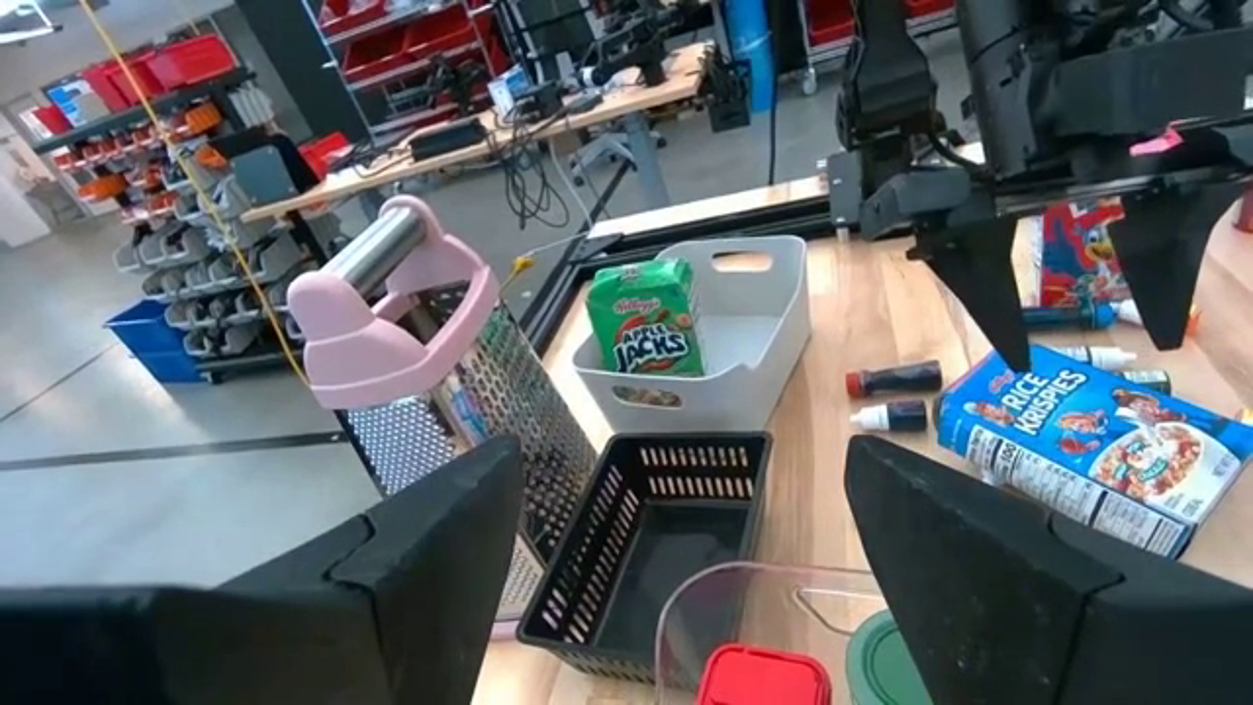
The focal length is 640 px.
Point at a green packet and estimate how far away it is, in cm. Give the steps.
Position in the image: (641, 296)
Edge pixels: (594, 327), (697, 315)
Size in pixels = √((697 - 594)² + (327 - 315)²) = 104 px
Physical size ≈ 7.8 cm
Distance = focal length × physical size / size in pixels = 640 × 7.8 / 104 = 48.0 cm
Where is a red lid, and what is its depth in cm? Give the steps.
Position in the image: (754, 676)
Edge pixels: (703, 674), (827, 674)
Size in pixels = 827 - 703 = 124 px
Physical size ≈ 4.7 cm
Distance = focal length × physical size / size in pixels = 640 × 4.7 / 124 = 24.3 cm
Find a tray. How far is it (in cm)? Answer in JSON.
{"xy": [672, 502], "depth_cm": 43.8}
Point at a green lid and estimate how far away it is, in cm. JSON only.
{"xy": [893, 674], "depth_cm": 20.2}
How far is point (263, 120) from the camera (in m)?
2.588
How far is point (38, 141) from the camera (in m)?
2.654
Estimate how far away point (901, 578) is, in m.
0.089
